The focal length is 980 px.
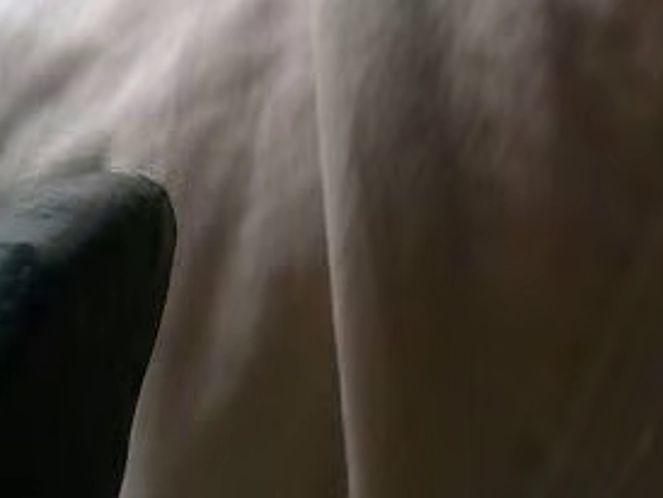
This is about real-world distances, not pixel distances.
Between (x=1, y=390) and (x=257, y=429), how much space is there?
80 millimetres

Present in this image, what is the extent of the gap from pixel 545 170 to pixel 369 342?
39 millimetres

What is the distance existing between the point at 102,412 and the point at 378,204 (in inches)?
2.45

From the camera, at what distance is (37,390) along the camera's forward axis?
73 mm

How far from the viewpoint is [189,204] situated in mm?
148

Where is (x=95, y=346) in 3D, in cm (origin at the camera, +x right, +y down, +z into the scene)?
(-1.9, 0.8, 8.5)

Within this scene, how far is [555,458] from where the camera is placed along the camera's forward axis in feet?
0.517

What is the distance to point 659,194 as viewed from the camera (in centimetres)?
16.0

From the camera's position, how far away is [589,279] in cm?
15.4

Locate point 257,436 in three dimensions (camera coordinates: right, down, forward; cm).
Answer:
(-1.0, 2.7, 14.6)

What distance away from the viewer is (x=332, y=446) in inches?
5.69

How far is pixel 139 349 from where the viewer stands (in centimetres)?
10.0

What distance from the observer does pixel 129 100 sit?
16.2 cm

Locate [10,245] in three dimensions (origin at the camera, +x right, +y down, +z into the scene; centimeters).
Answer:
(-2.3, 0.0, 7.7)

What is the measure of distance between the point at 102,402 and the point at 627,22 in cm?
11.1

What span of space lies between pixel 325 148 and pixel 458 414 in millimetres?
44

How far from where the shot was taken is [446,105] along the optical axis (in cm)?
14.5
